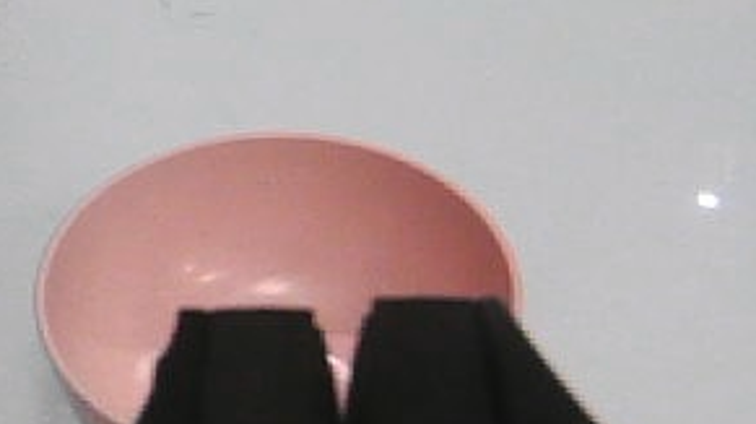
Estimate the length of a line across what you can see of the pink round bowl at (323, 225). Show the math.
Real span ~ 13.5 cm
Edges: (40, 317), (489, 218)
Span in the image = sqrt((489 - 40)**2 + (317 - 218)**2) = 460 px
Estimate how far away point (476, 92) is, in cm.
54.9
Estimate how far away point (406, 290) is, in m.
0.413
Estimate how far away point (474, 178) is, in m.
0.497
